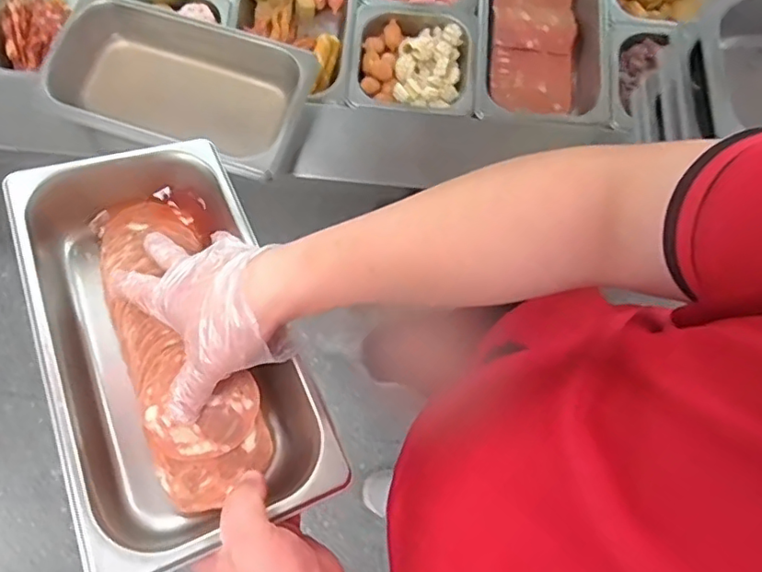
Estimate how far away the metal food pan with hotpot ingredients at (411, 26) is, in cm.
83.7
